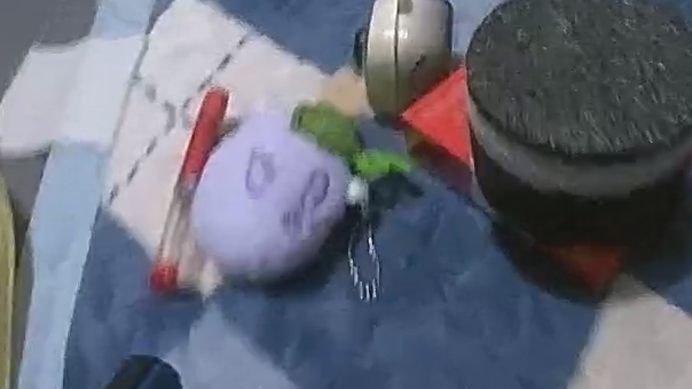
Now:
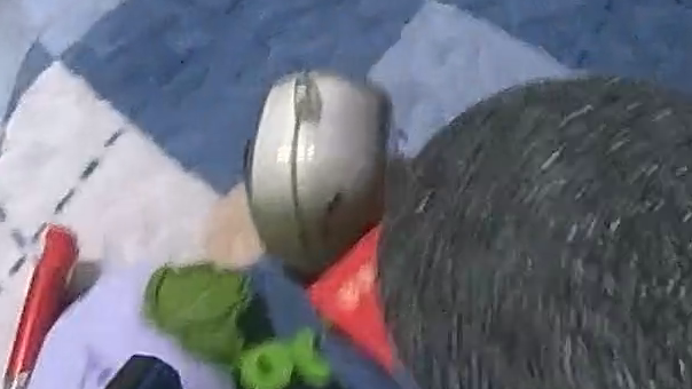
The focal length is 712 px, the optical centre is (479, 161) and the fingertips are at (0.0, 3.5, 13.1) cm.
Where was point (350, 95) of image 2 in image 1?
[429, 2]
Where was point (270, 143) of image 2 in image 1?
[380, 27]
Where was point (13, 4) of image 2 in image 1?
out of view
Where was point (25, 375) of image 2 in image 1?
[189, 185]
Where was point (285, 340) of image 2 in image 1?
[383, 150]
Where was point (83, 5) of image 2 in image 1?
out of view
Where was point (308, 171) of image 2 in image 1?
[404, 43]
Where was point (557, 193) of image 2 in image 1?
[565, 33]
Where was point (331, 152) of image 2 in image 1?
[418, 34]
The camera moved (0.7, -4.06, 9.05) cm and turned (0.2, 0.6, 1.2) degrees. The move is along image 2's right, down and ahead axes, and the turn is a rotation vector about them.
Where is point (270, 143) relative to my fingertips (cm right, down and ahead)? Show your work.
Same point in image 1: (380, 27)
Lens distortion: small
Corrected for the turn = (380, 27) rotated by (-0.2, -0.6, -1.2) degrees = (370, 32)
Parallax in y = 32 − 143 = -111 px
Pixels from centre = 32 − 161 = -129 px
Depth = (focal length × move down − pixels from centre × move ahead) ÷ parallax = (712 × (-4.06) − (-129) × 9.05) ÷ (-111) = (-2890.72 − (-1167.45)) ÷ (-111) = -1723.27 ÷ (-111) = 15.5 cm
Right of the camera ≈ -4.7 cm
Down from the camera ≈ -0.4 cm
From the fingertips = (right, down, depth) − fingertips = (-4.7, -0.4, 15.5) − (0.0, 3.5, 13.1) = (-4.7, -3.9, 2.4) cm
Would the fingertips close on that exact spot? no
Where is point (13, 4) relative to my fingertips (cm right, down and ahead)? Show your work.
Same point in image 1: out of view, so can't triangulate
Depth by eye ≈ 23.6 cm
Right of the camera ≈ -18.7 cm
Down from the camera ≈ -6.3 cm
From the fingertips = (right, down, depth) − fingertips = (-18.7, -6.3, 23.6) − (0.0, 3.5, 13.1) = (-18.7, -9.8, 10.5) cm
Would the fingertips close on that exact spot? no
